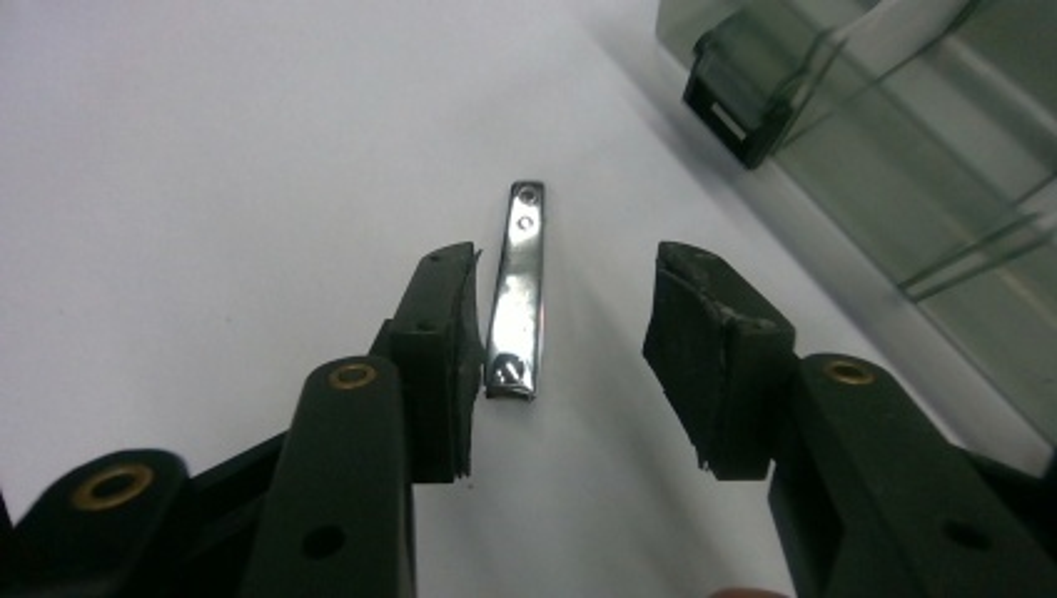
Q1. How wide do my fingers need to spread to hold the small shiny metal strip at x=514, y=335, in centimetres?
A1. 1.0 cm

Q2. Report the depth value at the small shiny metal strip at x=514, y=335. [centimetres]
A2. 12.8 cm

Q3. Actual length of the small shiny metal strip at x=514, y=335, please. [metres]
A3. 0.056 m

